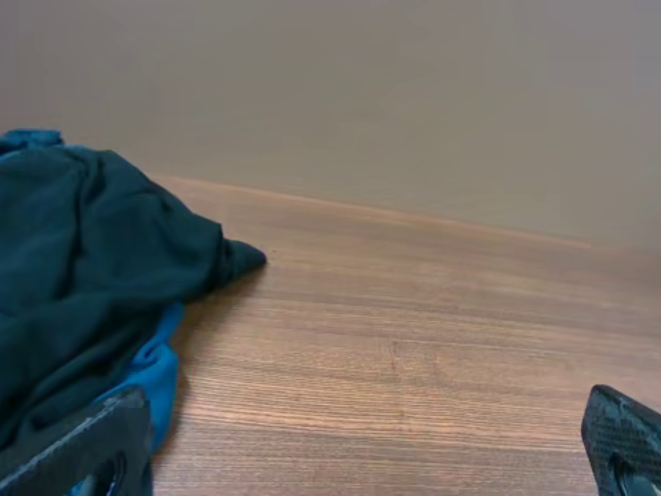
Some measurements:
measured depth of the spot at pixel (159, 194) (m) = 0.371
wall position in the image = (482, 95)
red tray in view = nope
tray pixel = not visible
